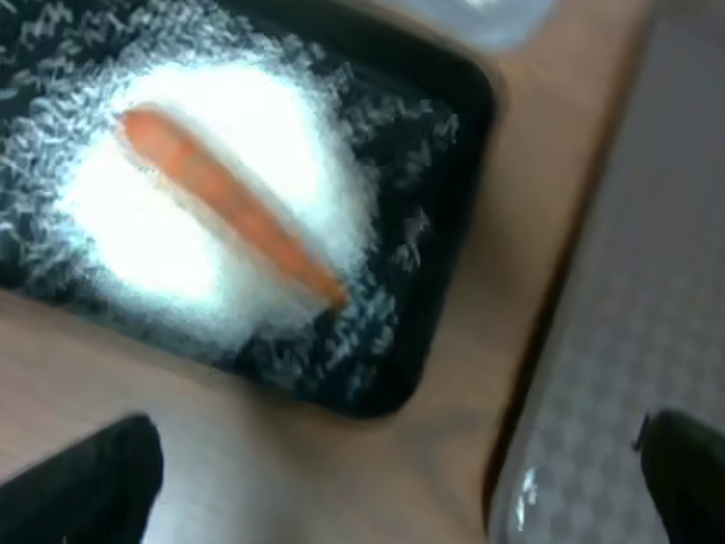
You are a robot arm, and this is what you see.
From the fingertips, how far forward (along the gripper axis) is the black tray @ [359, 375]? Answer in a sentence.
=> The gripper's remaining advance to be level with the black tray @ [359, 375] is 0.128 m.
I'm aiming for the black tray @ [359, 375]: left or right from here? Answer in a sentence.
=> To line up with the black tray @ [359, 375], the gripper must shift left.
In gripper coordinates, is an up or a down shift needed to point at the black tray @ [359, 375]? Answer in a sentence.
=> For pointing at the black tray @ [359, 375], the required vertical shift in the gripper's frame is down.
